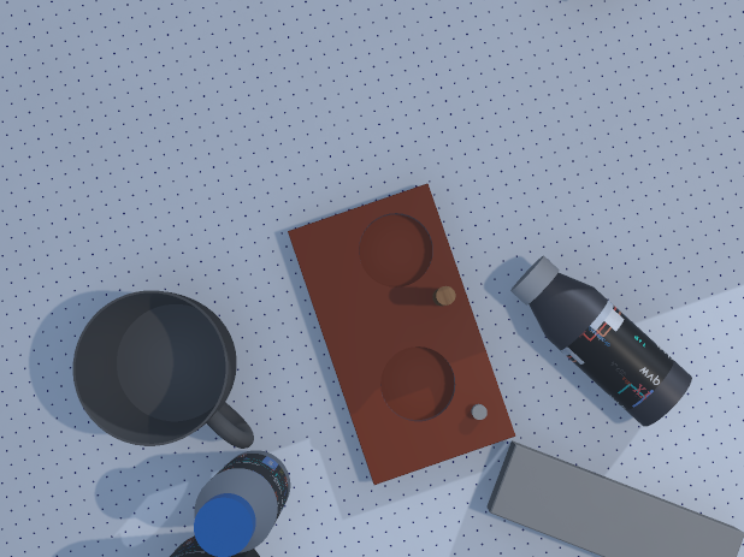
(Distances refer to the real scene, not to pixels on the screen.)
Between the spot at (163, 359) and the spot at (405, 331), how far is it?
155 mm
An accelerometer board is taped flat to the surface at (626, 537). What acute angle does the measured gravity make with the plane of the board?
90°
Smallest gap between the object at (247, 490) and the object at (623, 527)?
125 mm
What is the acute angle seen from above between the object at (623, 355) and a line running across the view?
43°
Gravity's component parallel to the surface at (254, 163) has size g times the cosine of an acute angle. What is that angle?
90°
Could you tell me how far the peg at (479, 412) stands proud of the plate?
7 mm
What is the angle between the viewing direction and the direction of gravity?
2°
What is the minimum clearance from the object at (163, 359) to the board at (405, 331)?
54 mm
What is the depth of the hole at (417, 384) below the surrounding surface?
11 mm
